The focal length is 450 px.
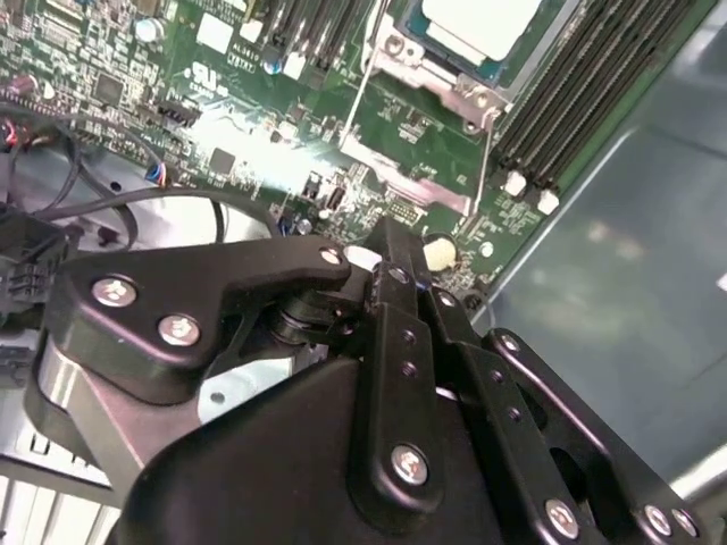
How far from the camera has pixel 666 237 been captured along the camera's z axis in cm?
17.0

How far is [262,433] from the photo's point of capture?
0.066 meters

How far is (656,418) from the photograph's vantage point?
144mm

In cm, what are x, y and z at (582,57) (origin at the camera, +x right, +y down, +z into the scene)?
(10.1, -9.7, 20.3)

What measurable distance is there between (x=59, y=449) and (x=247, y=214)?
5.76 inches

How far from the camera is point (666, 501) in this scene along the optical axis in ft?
0.292

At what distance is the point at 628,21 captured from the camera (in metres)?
0.196

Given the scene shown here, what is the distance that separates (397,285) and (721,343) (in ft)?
0.337

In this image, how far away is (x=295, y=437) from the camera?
0.224 ft

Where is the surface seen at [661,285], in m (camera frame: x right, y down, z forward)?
(0.110, 0.006, 0.163)

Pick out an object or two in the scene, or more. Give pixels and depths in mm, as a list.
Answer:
- cpu (475, 24): 190 mm
- square metal-framed socket (400, 50): 197 mm
- green motherboard (147, 69): 206 mm

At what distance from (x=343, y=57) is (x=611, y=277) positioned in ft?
0.498

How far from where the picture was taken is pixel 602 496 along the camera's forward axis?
0.298 feet

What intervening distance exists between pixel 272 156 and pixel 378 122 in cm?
5.6

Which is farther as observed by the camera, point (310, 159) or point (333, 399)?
point (310, 159)

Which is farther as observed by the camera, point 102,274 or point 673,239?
point 673,239

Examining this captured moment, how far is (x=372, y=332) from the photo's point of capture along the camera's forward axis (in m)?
0.097

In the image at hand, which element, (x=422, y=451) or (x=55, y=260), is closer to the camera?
(x=422, y=451)
